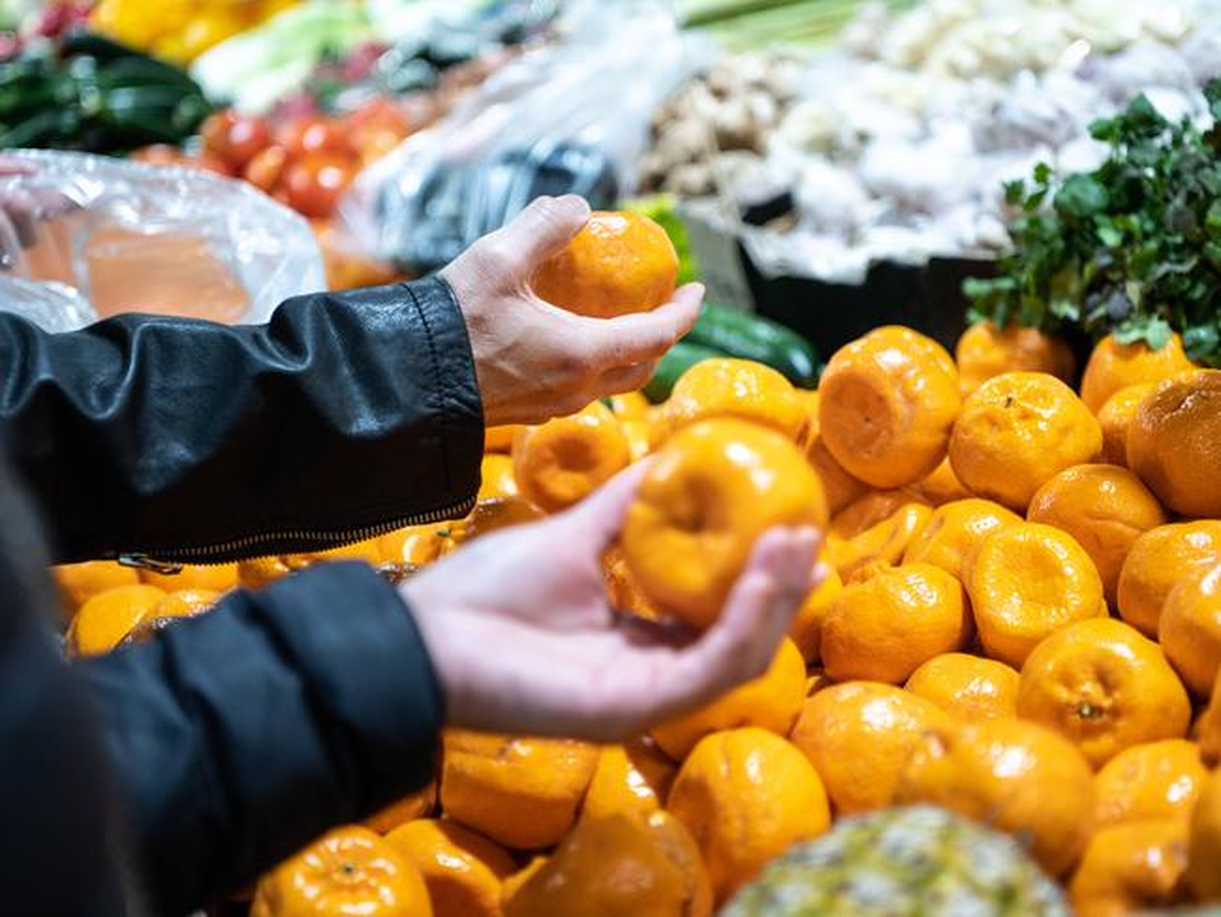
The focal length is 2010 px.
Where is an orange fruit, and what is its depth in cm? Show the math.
Pixel: (714, 512)
Edge pixels: (643, 590), (784, 436)
Apparent span = sqrt((784 - 643)^2 + (590 - 436)^2) = 209 px
True span ≈ 7.0 cm
Distance = focal length * true span / apparent span = 2010 * 7.0 / 209 = 67.3 cm
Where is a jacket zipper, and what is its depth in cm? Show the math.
Pixel: (280, 538)
Edge pixels: (111, 557), (472, 508)
Apparent span = sqrt((472 - 111)^2 + (557 - 508)^2) = 364 px
True span ≈ 16.4 cm
Distance = focal length * true span / apparent span = 2010 * 16.4 / 364 = 90.6 cm
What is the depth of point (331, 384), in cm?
89.1
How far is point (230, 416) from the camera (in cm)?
87.9
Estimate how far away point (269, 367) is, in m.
0.885
